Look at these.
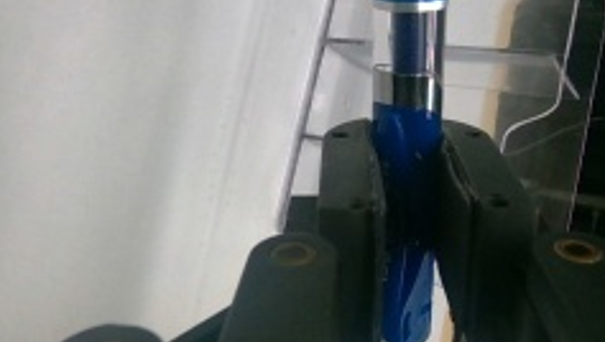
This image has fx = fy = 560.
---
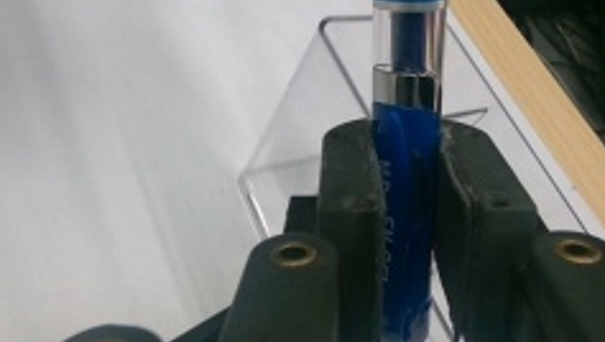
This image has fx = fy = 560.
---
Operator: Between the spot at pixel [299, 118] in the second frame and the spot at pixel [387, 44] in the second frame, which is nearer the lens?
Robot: The spot at pixel [387, 44] in the second frame is closest.
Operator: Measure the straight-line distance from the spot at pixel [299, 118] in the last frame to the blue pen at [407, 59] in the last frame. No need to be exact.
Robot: 12 centimetres or so.
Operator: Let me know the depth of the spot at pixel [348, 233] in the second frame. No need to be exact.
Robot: Maybe 8 centimetres.
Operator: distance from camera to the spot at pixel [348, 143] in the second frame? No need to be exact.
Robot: Somewhere near 9 centimetres.
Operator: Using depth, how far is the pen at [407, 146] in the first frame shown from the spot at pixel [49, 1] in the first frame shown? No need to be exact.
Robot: The distance is about 10 centimetres.
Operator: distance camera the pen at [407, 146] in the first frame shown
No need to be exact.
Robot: It's 9 centimetres away.
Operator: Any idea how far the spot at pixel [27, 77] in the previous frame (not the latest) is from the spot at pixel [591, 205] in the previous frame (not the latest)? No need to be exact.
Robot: Somewhere around 163 centimetres.
